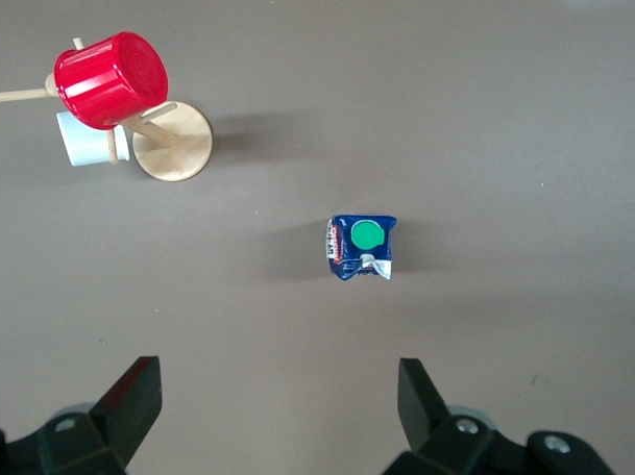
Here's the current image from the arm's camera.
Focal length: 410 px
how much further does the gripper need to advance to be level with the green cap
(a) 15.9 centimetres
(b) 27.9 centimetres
(b) 27.9 centimetres
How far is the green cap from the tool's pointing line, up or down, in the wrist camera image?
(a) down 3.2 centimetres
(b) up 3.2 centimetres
(b) up 3.2 centimetres
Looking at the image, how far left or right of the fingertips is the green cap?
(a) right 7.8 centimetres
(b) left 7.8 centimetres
(a) right 7.8 centimetres
